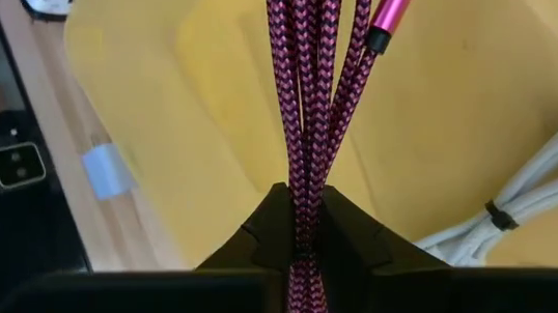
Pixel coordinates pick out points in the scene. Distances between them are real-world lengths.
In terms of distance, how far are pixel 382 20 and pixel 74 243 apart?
43.8 cm

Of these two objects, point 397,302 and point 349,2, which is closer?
point 397,302

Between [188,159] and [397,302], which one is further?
[188,159]

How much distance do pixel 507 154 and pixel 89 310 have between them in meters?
0.157

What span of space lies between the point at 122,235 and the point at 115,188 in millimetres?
66

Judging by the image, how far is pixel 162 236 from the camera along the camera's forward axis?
0.285m

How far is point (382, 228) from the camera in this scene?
0.074m

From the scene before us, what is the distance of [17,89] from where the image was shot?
397mm

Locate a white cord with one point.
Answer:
(537, 204)

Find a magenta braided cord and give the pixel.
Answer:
[308, 84]

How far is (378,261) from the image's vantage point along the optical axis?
0.200 feet

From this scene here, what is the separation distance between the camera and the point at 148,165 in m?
0.280

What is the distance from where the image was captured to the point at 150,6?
0.777 feet

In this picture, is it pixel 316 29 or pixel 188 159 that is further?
pixel 188 159

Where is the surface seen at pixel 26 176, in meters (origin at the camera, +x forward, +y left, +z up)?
(0.368, 0.279, -0.022)

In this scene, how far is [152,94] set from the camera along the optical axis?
259 millimetres

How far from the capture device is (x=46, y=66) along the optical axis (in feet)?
1.128

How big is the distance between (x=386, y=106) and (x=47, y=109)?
36.9 cm

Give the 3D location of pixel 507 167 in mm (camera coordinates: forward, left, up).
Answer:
(142, -96, -5)
